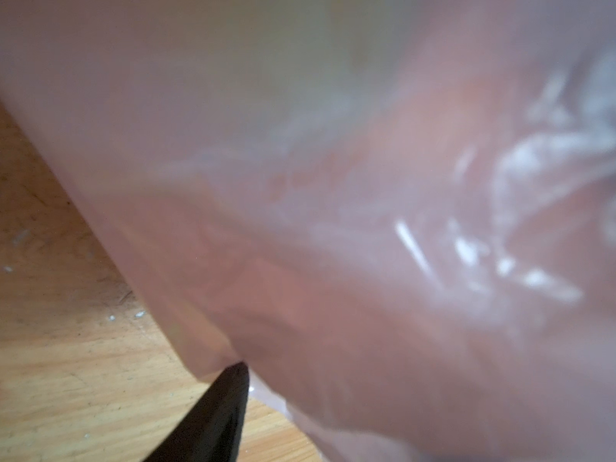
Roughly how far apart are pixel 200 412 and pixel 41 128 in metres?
0.101

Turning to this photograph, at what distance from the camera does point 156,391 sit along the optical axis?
0.434ft

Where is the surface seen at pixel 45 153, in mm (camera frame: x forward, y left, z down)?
(95, 90, -25)

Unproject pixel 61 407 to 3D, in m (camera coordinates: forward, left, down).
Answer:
(0.119, 0.104, 0.070)

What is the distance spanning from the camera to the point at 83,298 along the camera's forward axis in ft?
0.363

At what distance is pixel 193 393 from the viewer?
0.459ft

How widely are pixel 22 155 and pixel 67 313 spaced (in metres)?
0.057

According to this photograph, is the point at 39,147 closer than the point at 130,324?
Yes

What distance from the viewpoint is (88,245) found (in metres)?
0.106

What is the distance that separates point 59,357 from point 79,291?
2.8cm

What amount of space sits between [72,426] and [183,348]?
0.052 metres

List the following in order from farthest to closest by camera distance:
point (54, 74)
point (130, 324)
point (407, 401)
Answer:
point (407, 401) → point (130, 324) → point (54, 74)

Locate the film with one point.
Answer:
(349, 200)

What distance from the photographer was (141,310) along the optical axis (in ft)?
0.392

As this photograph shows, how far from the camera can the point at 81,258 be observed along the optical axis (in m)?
0.107

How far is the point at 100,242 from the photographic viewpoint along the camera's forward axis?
107mm

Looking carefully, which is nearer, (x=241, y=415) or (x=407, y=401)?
(x=241, y=415)

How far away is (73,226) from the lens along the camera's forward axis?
0.338ft
